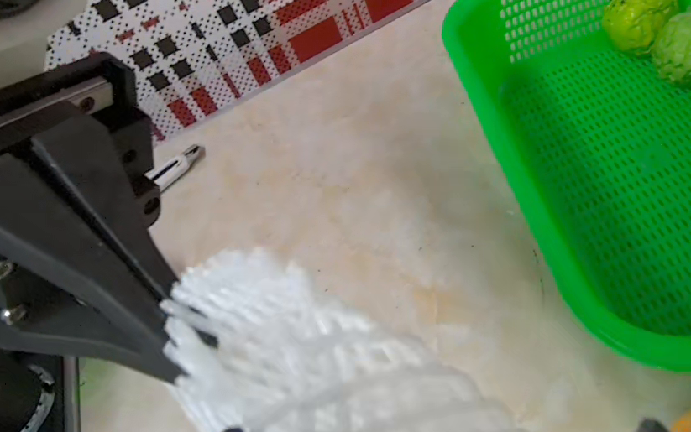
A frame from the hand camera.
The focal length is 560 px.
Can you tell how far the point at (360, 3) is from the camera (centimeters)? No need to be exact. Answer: 75 cm
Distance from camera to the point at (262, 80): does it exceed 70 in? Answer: no
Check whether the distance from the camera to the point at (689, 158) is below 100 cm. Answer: yes
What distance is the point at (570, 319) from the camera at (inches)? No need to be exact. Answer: 16 in
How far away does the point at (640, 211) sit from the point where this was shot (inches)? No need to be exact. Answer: 17 in
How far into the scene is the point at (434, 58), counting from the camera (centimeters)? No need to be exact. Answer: 62 cm
